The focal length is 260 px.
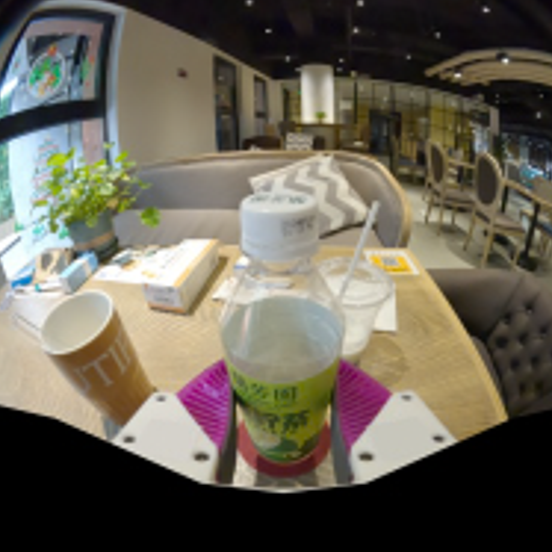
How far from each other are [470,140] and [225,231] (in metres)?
6.66

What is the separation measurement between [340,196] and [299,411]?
3.680ft

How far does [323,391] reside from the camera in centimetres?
10.7

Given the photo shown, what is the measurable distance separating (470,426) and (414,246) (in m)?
2.23

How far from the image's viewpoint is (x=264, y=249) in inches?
3.22

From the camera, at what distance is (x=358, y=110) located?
15.869 feet

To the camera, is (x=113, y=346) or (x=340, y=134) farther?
(x=340, y=134)

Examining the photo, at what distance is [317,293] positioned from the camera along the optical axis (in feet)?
0.31

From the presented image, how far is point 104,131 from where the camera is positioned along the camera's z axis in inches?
54.95

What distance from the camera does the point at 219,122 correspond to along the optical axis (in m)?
3.30

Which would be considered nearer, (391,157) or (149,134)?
(149,134)

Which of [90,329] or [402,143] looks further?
[402,143]

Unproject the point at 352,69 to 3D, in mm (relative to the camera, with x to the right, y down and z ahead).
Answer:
(1614, -4386, 3980)

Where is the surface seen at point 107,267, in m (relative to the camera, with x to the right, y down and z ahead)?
(-0.393, -0.014, 0.507)

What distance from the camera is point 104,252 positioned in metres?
0.54

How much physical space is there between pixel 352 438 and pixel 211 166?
152.2cm

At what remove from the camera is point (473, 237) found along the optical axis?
2.24 m

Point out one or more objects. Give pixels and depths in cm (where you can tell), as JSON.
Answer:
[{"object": "clear glass", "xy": [358, 296]}, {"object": "wooden table", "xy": [426, 343], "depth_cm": 29.7}, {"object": "brown paper cup", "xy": [92, 349], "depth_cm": 15.2}]
